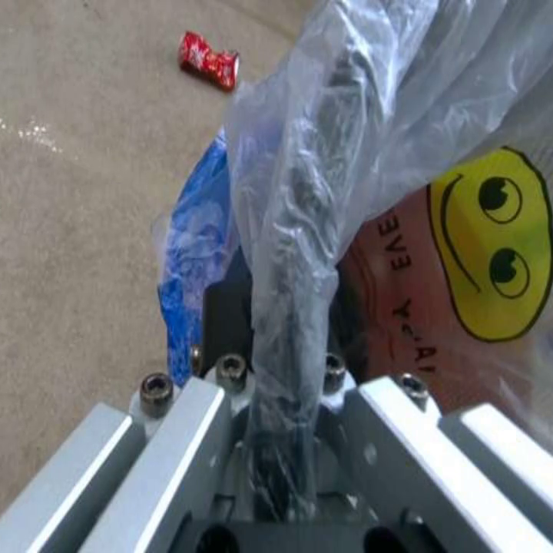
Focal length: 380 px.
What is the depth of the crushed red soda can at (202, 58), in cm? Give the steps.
Physical span: about 12.2 cm
Edge pixels: (179, 47), (236, 74)
Span in the image = sqrt((236 - 179)^2 + (74 - 47)^2) = 63 px
Distance from the camera = focal length * physical span / span in the image = 380 * 12.2 / 63 = 73.6 cm
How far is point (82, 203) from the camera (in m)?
0.529
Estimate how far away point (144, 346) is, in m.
0.458
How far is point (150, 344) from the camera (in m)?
0.462
